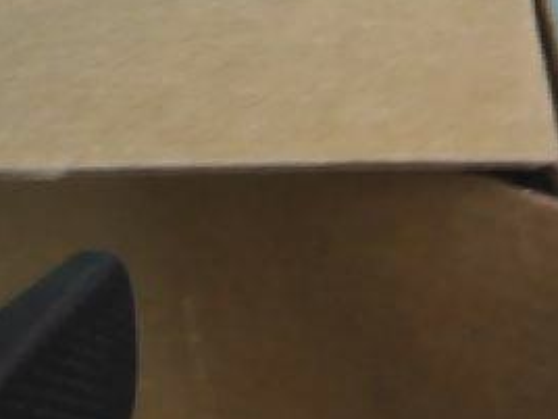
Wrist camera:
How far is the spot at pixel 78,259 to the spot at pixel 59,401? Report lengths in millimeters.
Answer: about 19 mm
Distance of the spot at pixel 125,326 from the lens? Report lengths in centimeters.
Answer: about 12.5 cm
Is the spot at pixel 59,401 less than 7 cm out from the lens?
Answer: no
